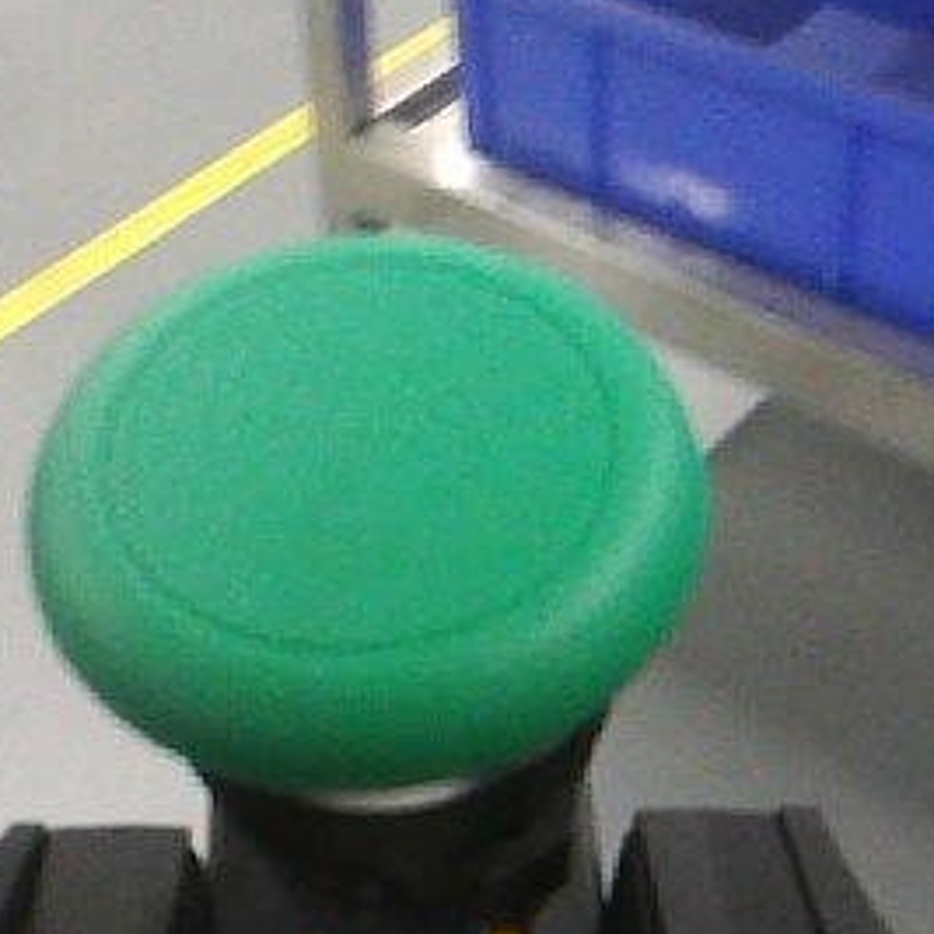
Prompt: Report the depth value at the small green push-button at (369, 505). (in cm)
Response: 9.6 cm or so.

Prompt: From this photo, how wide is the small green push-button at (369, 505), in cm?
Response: That'd be about 3.9 cm.

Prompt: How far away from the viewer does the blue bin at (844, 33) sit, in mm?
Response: Estimated at 1314 mm.

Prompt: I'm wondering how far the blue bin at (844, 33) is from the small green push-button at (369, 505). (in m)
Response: roughly 1.312 m

